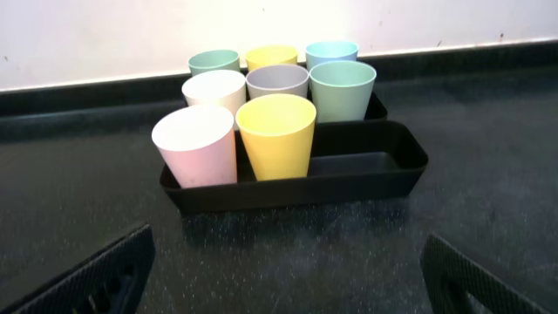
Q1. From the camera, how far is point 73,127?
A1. Approximately 45.1 cm

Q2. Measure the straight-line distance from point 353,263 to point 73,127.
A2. Approximately 46.5 cm

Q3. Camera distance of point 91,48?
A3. Approximately 44.0 cm

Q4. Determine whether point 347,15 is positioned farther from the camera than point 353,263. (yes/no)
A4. Yes

